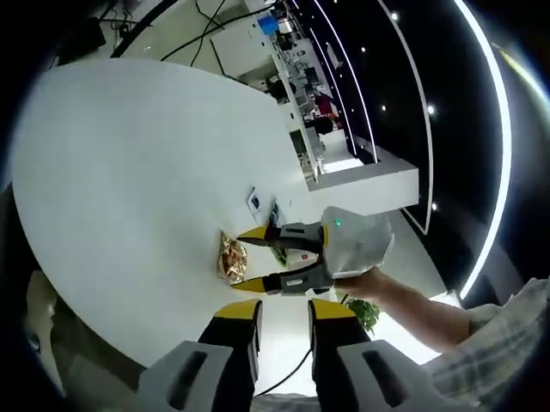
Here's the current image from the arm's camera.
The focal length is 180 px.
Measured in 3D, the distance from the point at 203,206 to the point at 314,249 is 16.5 cm.
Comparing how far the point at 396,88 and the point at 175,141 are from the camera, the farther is the point at 396,88.
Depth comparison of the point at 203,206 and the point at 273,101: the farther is the point at 273,101.
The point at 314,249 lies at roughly 25.7 cm from the camera.
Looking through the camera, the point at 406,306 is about 21.7 cm away.
